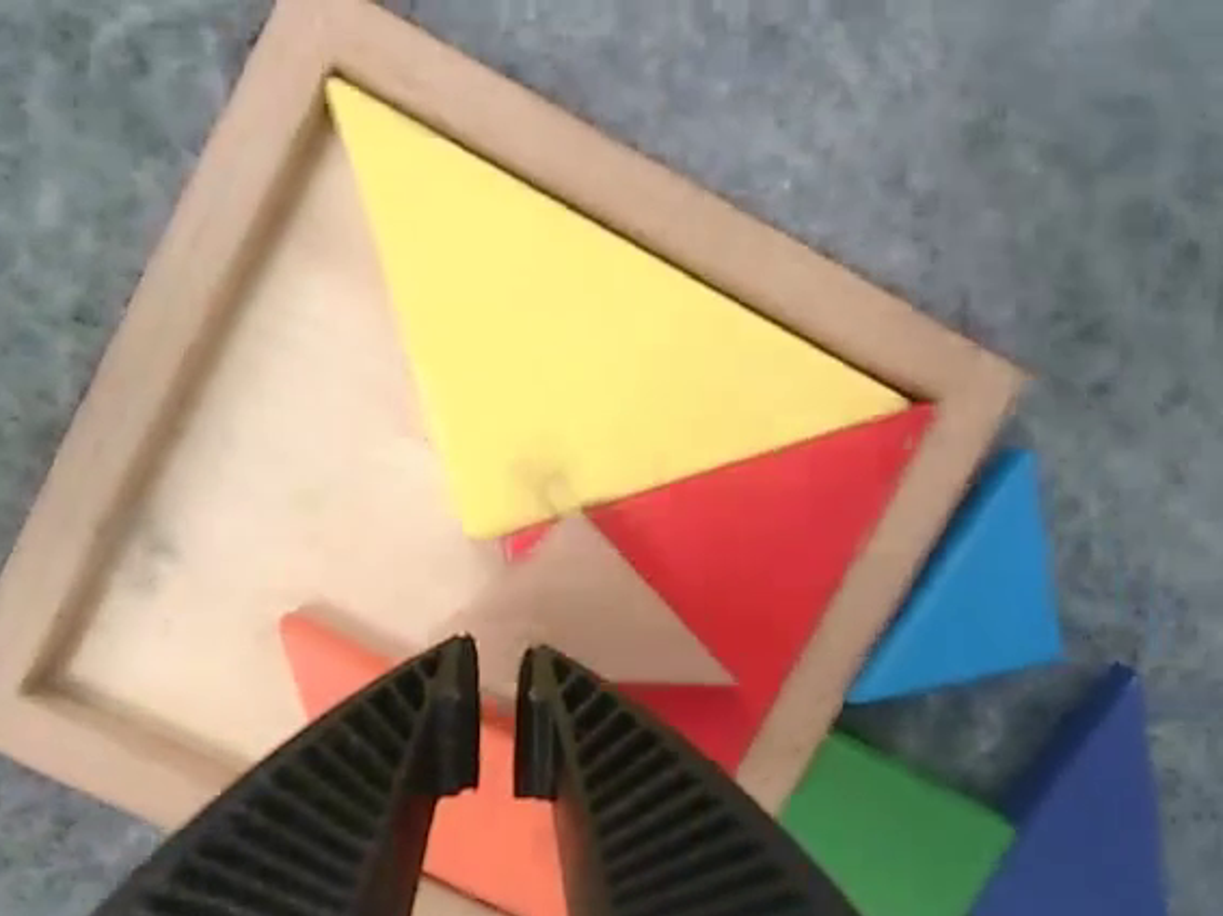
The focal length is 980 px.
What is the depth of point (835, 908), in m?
0.085
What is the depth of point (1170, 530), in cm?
16.2
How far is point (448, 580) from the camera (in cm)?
15.5
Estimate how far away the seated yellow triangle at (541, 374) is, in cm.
14.8
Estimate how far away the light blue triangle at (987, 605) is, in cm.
14.7
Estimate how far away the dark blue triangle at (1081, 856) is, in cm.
16.5
